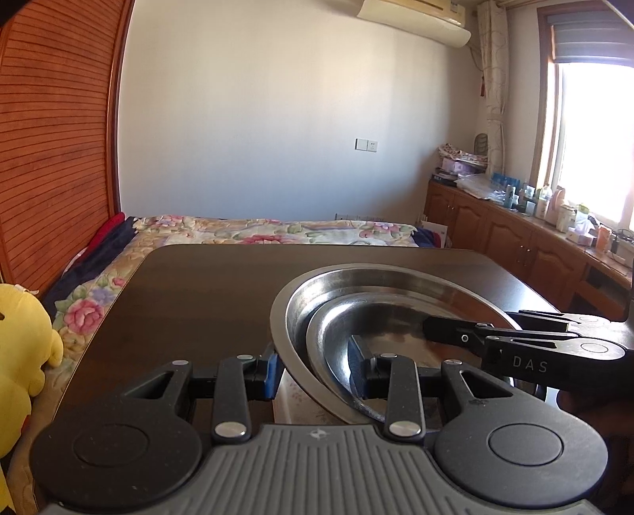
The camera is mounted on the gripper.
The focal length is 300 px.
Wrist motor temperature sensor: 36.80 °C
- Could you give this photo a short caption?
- Gripper near metal bowls in a bedroom
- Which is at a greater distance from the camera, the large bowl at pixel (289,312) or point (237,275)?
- Point (237,275).
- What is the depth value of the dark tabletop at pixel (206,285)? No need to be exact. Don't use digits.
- Thirty-seven centimetres.
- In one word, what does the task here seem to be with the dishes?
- Nesting
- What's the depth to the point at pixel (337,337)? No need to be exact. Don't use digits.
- Eighteen centimetres.
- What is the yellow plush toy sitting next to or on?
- On the flowery bedding
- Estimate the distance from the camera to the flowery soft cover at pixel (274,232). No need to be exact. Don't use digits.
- One hundred thirty-six centimetres.
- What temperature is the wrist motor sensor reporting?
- 36.80 °C
